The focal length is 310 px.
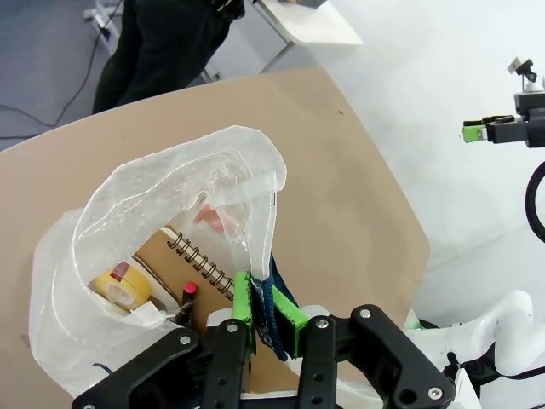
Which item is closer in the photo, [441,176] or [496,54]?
[496,54]

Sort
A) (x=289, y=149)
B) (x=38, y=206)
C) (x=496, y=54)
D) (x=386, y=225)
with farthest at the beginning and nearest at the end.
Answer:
1. (x=496, y=54)
2. (x=386, y=225)
3. (x=289, y=149)
4. (x=38, y=206)

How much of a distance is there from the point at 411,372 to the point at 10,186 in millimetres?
370

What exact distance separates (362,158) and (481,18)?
34.42 inches

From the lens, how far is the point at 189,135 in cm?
42.0

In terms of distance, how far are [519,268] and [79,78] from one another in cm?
227.2

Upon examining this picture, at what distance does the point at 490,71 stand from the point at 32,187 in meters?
1.39

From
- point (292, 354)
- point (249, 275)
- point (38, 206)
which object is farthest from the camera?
point (38, 206)

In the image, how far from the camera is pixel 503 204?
1046mm

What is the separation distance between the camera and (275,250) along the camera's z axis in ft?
1.47

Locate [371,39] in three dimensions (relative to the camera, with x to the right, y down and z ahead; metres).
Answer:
(0.437, -0.743, 1.169)

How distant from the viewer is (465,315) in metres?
1.32

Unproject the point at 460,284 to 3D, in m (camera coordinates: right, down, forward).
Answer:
(0.922, 0.369, 1.291)

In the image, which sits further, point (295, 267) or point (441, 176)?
point (441, 176)

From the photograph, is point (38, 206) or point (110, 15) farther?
point (110, 15)

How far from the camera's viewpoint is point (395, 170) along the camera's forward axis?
4.422ft

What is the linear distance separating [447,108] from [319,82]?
70.5 cm

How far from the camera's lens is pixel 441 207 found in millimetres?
1254

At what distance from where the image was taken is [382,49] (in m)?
1.16

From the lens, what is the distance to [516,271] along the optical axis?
106.9 centimetres

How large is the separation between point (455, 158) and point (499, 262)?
52.3 centimetres

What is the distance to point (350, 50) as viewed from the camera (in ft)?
4.12

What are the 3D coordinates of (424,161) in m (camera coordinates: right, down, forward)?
(0.671, -0.209, 1.240)
